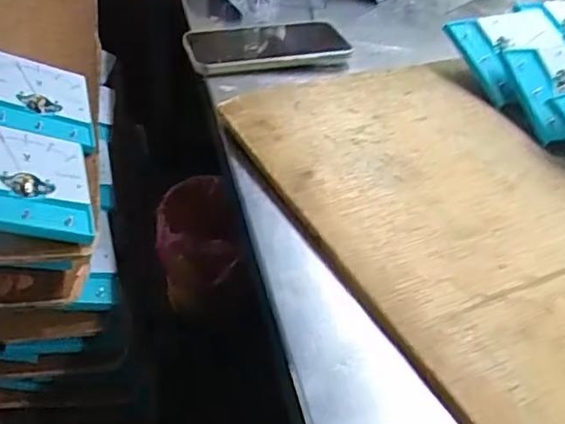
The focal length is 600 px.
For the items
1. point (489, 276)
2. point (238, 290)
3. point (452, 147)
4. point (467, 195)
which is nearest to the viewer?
point (489, 276)

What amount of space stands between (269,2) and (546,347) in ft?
1.522

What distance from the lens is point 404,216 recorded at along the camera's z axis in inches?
16.27

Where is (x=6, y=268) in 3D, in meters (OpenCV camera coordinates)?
(-0.206, 0.043, 0.439)

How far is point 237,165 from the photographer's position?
44.5 centimetres

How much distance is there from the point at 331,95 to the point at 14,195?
269 millimetres

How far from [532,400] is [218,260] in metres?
0.813

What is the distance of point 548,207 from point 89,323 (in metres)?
0.360

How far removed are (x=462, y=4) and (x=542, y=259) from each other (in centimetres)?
41.1

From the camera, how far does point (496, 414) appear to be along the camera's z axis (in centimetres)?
31.2

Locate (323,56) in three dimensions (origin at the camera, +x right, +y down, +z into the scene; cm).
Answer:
(3.8, -14.7, 56.9)

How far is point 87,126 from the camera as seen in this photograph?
0.515m

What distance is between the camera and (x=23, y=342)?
47.6 cm

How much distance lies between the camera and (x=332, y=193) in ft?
1.383

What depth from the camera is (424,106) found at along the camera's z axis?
524mm

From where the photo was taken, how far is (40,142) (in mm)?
466

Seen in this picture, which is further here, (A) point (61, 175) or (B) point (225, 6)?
(B) point (225, 6)

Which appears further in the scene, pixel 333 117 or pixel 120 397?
pixel 120 397

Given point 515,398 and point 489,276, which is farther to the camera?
point 489,276

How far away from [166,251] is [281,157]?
69.5 cm

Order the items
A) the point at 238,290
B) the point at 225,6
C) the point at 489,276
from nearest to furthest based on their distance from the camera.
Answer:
the point at 489,276 < the point at 225,6 < the point at 238,290

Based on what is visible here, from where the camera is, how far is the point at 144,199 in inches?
40.30

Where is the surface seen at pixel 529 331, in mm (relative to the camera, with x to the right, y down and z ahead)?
(134, 64, 354)
